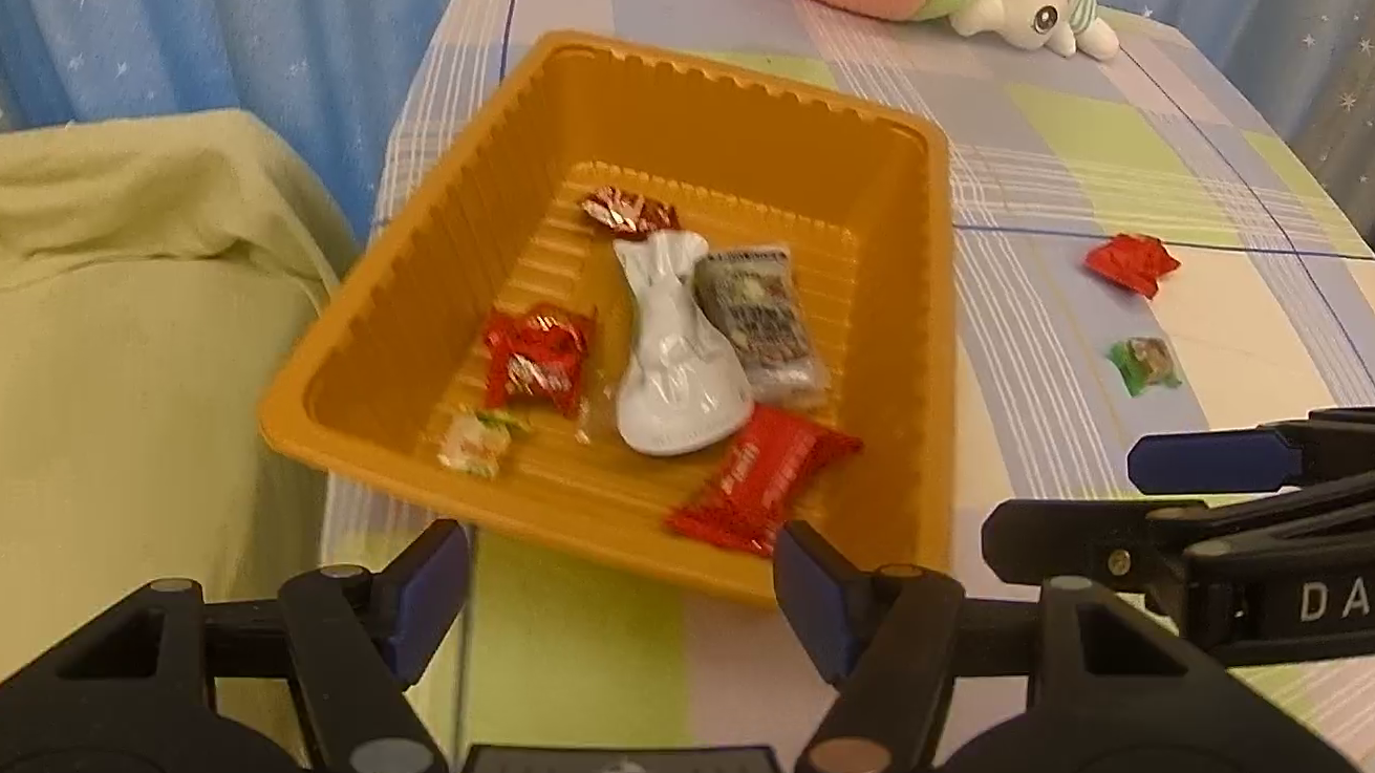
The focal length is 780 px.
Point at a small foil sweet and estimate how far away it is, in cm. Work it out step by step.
Pixel: (626, 210)
Edge pixels: (581, 204), (679, 229)
Apparent span = √((679 − 581)² + (229 − 204)²) = 101 px
Real span ≈ 4.9 cm
Depth = focal length × real span / apparent span = 780 × 4.9 / 101 = 37.8 cm
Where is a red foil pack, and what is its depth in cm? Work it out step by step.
Pixel: (532, 357)
Edge pixels: (486, 353), (585, 364)
Apparent span = √((585 − 486)² + (364 − 353)²) = 100 px
Real span ≈ 4.0 cm
Depth = focal length × real span / apparent span = 780 × 4.0 / 100 = 31.2 cm
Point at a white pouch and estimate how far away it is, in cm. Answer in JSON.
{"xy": [671, 364], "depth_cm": 29.8}
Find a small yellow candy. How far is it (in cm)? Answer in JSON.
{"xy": [475, 439], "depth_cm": 28.8}
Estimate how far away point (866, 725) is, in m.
0.064
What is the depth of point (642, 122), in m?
0.401
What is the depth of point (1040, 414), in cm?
33.2
